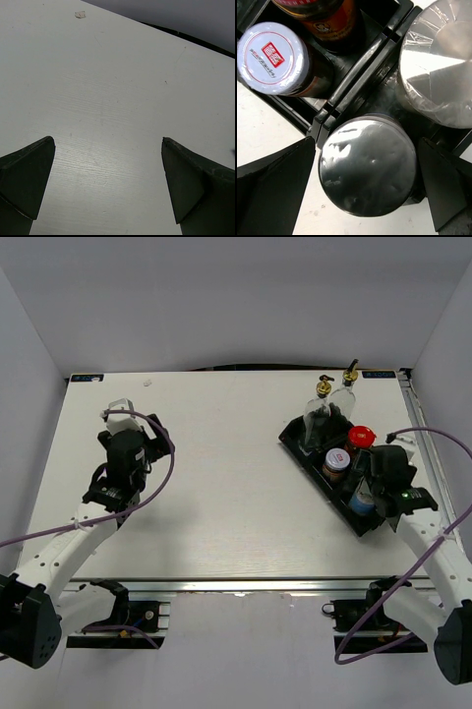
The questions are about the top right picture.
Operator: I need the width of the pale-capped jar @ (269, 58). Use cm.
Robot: 5.7
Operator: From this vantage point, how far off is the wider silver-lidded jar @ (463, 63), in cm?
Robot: 9.0
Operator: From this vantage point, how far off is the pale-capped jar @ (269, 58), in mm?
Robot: 160
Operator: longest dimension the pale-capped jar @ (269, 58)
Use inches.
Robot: 4.0
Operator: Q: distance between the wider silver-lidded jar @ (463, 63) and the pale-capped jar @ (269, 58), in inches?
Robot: 5.9
